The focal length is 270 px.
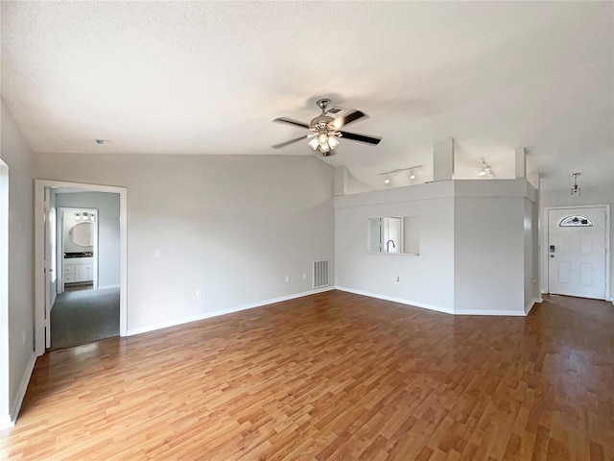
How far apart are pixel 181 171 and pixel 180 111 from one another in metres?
1.84

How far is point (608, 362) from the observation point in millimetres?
2961

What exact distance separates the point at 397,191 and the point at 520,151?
6.76ft

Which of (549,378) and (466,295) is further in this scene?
(466,295)

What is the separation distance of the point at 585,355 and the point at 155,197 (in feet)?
19.4

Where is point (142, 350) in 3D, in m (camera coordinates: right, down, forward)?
(-2.01, 1.46, 3.26)

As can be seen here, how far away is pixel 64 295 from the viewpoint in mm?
6062

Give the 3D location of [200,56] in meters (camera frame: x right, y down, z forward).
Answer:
(-0.69, -1.12, 1.72)

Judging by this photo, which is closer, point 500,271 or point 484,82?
point 484,82

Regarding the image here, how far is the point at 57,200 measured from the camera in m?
6.38

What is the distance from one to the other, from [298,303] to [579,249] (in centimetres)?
631

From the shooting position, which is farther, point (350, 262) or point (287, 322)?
point (350, 262)

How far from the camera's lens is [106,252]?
6906mm

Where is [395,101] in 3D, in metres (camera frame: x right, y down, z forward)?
(1.02, -1.49, 3.08)

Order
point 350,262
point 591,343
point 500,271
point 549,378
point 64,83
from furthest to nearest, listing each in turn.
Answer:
point 350,262 > point 500,271 > point 591,343 > point 549,378 > point 64,83

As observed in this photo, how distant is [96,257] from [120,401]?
593 cm

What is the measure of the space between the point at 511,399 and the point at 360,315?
8.05ft

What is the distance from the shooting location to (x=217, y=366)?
9.41ft

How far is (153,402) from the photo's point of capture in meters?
2.25

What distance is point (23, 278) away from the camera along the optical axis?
2561 millimetres

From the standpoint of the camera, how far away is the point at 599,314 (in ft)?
15.4

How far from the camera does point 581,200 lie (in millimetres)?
5887

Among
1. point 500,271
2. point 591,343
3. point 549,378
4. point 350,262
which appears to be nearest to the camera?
point 549,378
